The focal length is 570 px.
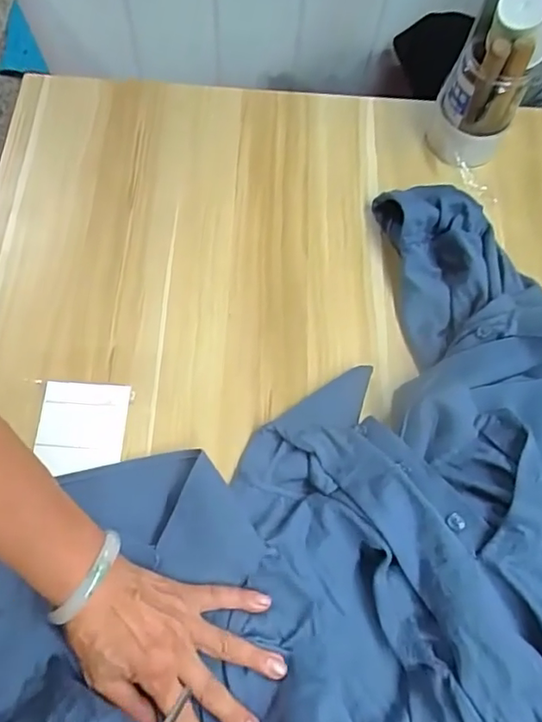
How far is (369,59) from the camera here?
112.3cm

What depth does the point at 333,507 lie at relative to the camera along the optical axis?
465 millimetres

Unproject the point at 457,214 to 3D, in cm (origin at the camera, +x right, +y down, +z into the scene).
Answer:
(18.5, -14.5, 56.3)

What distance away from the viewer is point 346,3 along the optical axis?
1.006 meters

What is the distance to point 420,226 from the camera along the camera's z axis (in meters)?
0.572

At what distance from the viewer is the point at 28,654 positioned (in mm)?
422

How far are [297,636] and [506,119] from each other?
566mm

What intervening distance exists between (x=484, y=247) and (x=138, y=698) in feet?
1.595

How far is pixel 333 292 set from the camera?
0.578 metres

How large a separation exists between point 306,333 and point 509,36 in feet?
1.100

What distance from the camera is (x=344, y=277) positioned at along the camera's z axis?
0.585 meters

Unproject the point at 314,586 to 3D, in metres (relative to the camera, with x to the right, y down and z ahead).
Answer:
(0.035, 0.182, 0.464)

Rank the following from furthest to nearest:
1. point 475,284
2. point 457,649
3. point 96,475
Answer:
point 475,284, point 96,475, point 457,649

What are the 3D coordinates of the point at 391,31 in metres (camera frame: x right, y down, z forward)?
(0.229, -0.625, 1.073)

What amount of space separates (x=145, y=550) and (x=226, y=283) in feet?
0.900

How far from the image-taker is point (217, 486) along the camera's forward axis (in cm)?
48.4

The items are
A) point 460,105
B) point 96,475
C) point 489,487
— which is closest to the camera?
point 489,487

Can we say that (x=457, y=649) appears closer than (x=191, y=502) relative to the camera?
Yes

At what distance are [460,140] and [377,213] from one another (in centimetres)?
12.7

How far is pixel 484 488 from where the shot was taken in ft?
1.458

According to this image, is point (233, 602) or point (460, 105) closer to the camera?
point (233, 602)

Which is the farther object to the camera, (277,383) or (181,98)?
(181,98)

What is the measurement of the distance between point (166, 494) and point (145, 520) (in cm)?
2.7
